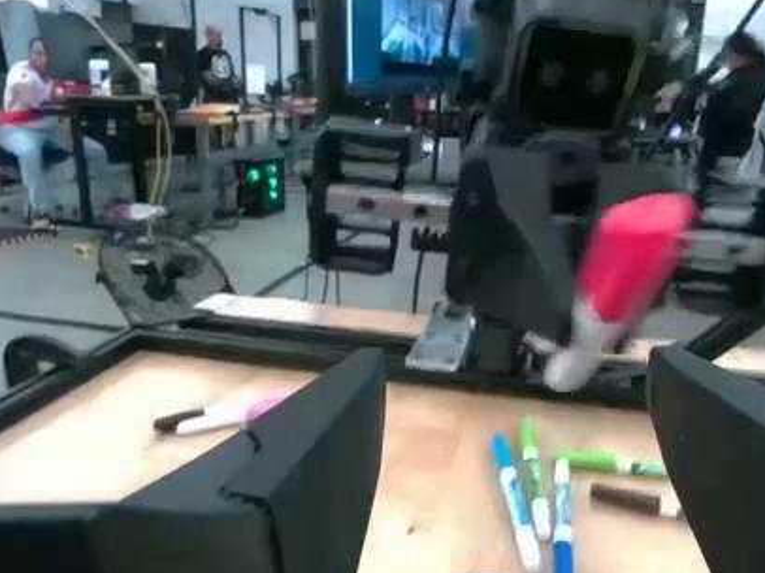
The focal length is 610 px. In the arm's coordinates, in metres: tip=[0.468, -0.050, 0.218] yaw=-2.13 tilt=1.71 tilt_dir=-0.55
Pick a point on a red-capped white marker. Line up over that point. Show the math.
Red-capped white marker: pixel (624, 279)
Where the gripper would land: below the image
Offset right in the image ≈ 0.026 m
Offset up in the image ≈ 0.028 m
Image right, in the arm's axes = (cos(yaw), sin(yaw)) = (cos(-2.13), sin(-2.13)) = (-0.531, -0.848)
Image up, in the arm's axes = (-sin(yaw), cos(yaw)) = (0.848, -0.531)
Move = offset right × image right + offset up × image up = 0.026 × (-0.531, -0.848) + 0.028 × (0.848, -0.531) = (0.010, -0.037) m
Target = tip + move = (0.468, -0.050) + (0.010, -0.037) = (0.478, -0.087) m
Length of the move = √(0.010² + (-0.037)²) = 0.038 m
Lined up before the move (within 0.02 m)? 0.038 ≥ 0.02, so no
